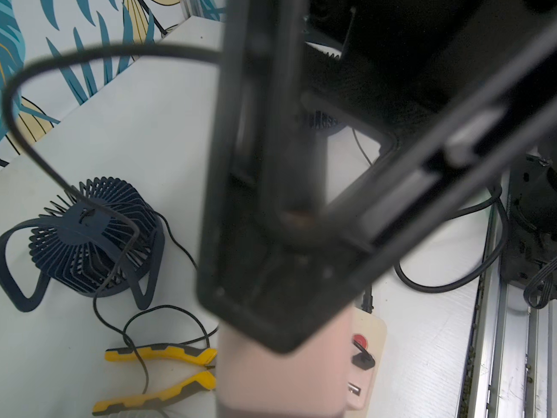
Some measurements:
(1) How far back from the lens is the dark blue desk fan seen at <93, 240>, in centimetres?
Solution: 28 centimetres
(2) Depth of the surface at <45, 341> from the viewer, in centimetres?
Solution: 32 centimetres
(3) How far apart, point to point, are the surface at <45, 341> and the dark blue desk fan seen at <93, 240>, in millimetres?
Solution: 141 millimetres
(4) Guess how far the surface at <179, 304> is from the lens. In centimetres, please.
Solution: 33 centimetres
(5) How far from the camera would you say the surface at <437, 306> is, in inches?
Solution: 12 inches
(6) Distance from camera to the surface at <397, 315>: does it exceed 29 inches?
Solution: no
